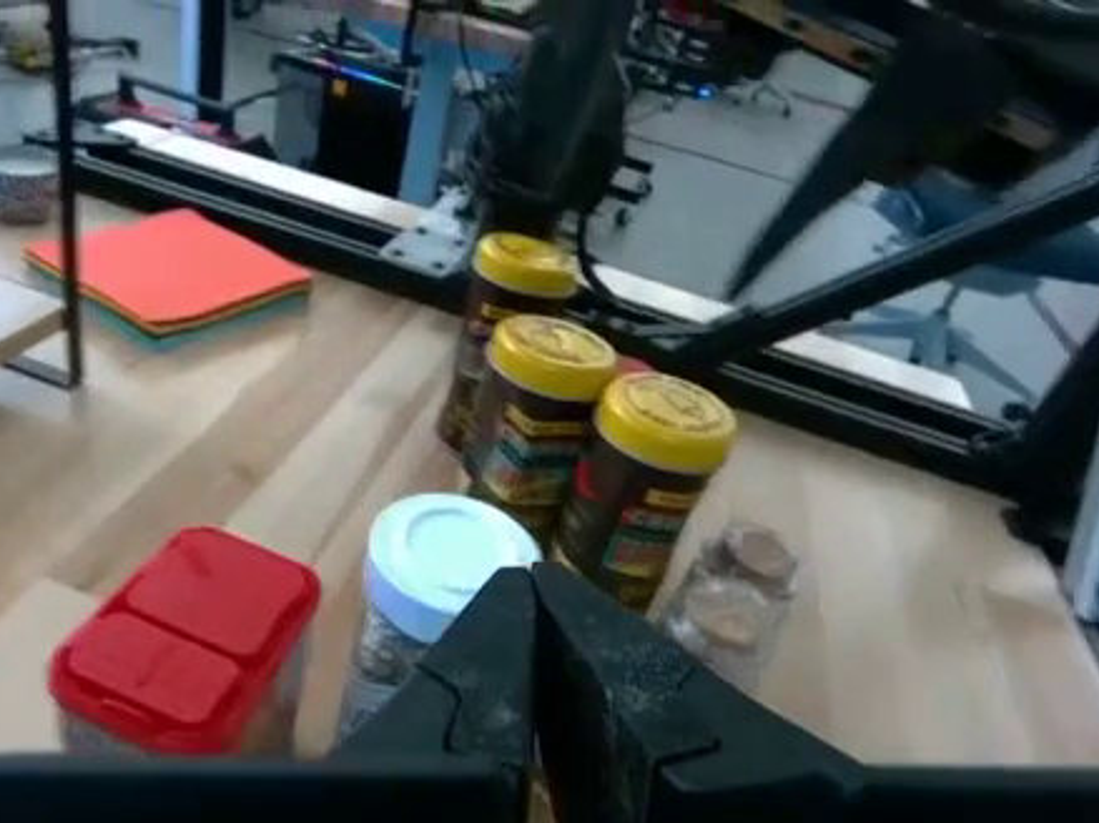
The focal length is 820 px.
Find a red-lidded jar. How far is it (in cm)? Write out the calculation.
Position in the image: (176, 673)
Edges: (72, 637), (303, 645)
Size in pixels = √((303 − 72)² + (645 − 637)²) = 231 px
Real size ≈ 5.6 cm
Depth = focal length × real size ÷ size in pixels = 820 × 5.6 ÷ 231 = 19.9 cm
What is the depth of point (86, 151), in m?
0.63
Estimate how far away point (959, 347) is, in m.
2.65
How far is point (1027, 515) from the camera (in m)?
0.48
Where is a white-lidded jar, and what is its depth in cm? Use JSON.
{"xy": [445, 538], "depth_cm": 21.2}
